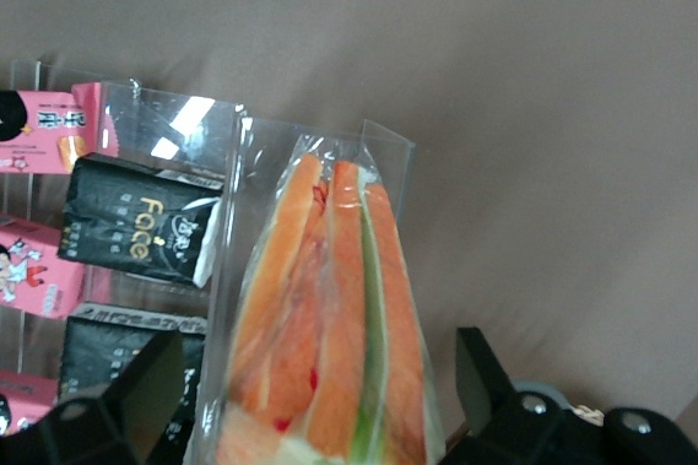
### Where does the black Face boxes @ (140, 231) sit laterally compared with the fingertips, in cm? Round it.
10 centimetres to the left to line up with the black Face boxes @ (140, 231).

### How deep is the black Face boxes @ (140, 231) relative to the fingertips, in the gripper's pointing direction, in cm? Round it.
About 8 centimetres, forward only.

